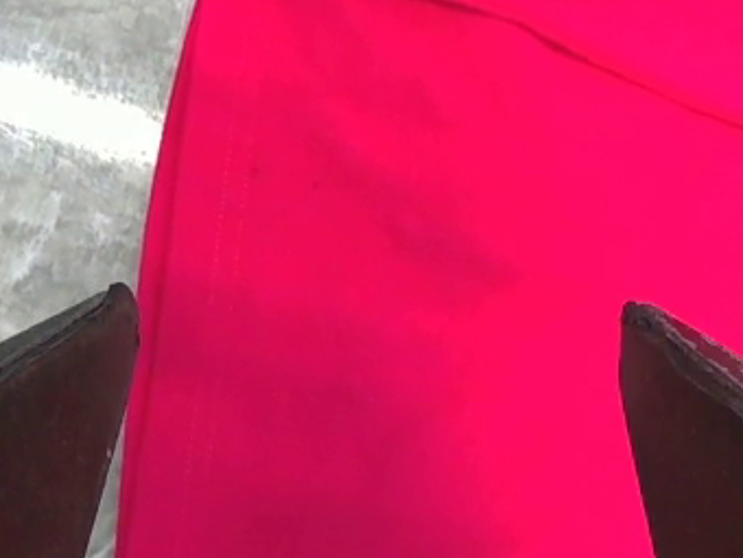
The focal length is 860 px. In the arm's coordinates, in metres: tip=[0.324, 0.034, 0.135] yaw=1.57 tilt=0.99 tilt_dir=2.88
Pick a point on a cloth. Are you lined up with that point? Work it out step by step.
Cloth: pixel (508, 90)
Going straight down, the gripper lands at: (250, 293)
Gap right in the picture ≈ 0.085 m
Gap up in the picture ≈ 0.068 m
Picture right, in the arm's axes = (cos(yaw), sin(yaw)) = (cos(1.57), sin(1.57)) = (0.001, 1.000)
Picture up, in the arm's axes = (-sin(yaw), cos(yaw)) = (-1.000, 0.001)
Move = gap right · picture right + gap up · picture up = 0.085 · (0.001, 1.000) + 0.068 · (-1.000, 0.001) = (-0.068, 0.085) m
Target = tip + move = (0.324, 0.034) + (-0.068, 0.085) = (0.256, 0.119) m
Distance to move = √((-0.068)² + 0.085²) = 0.109 m
Lined up (within 0.02 m)? 0.109 ≥ 0.02, so no
